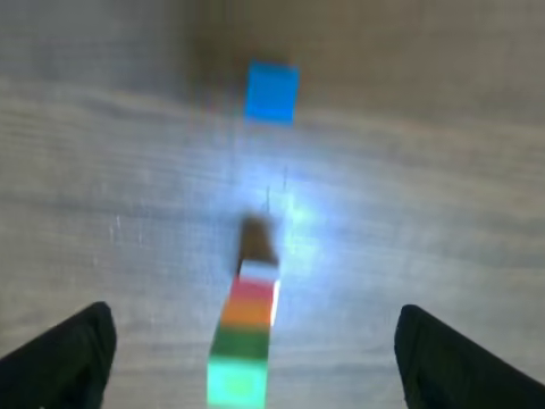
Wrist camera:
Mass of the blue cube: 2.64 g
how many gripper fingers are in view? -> Two fingers.
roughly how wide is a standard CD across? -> A standard CD is about 12 cm in diameter.
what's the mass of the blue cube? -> The blue cube has a mass of 2.64 g.
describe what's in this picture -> A blurry wrist-camera view looks down on a blue cube and a stack or row of multicoloured blocks on a greyish-brown wood-grain surface, with a gripper finger in each lower corner.
What's the range from the camera to the spot at (352, 351)? -> About 27.2 cm
How far does the single blue cube at (270, 92) sit from the spot at (325, 106)? -> About 4.3 cm
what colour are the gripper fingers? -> The gripper fingers are black.
Distance from camera: which is greater, the spot at (451, 185) or the single blue cube at (270, 92)? -> The spot at (451, 185)
